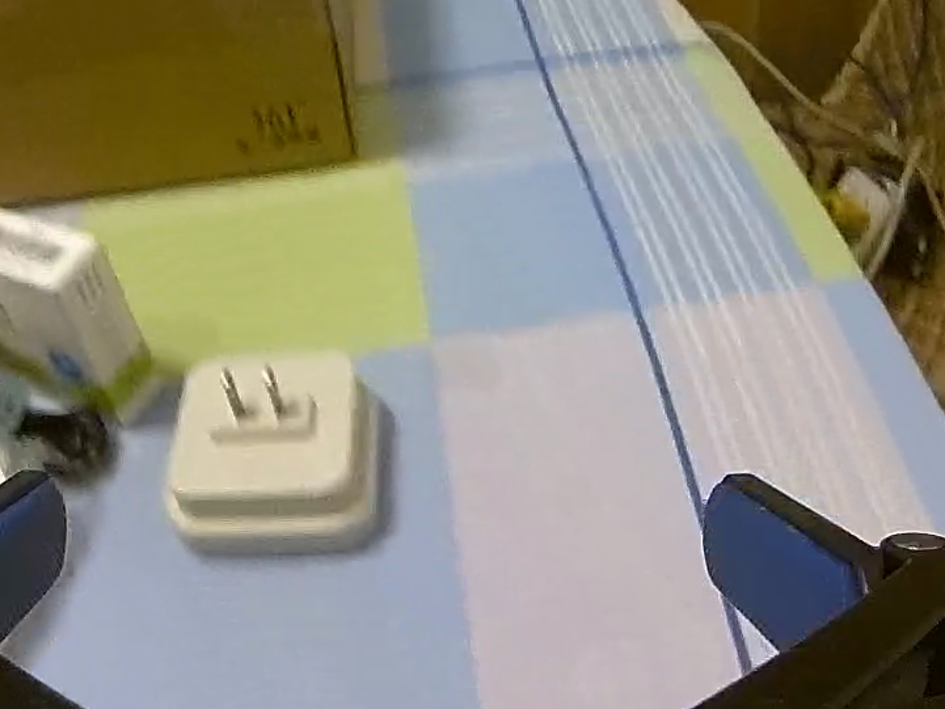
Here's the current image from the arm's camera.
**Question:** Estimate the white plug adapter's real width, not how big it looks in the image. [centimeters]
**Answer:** 6.3cm

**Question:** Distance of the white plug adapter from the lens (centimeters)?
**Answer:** 28.4cm

